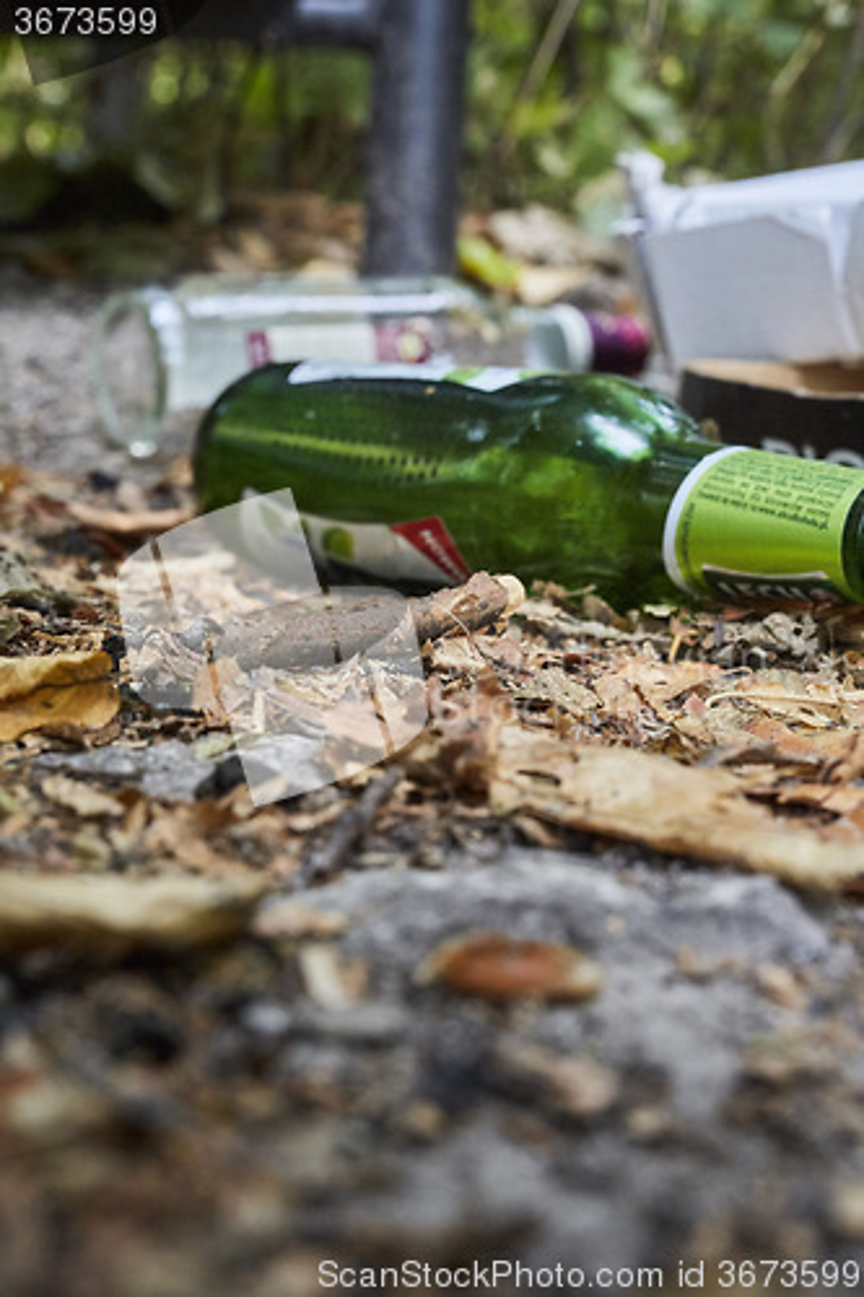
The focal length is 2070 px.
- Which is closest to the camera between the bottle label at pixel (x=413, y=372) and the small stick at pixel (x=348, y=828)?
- The small stick is the nearer one.
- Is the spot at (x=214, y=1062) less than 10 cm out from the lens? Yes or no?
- no
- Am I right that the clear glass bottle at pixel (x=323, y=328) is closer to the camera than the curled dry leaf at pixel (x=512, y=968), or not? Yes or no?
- no
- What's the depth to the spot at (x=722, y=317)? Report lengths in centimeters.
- About 70.4 cm from the camera.
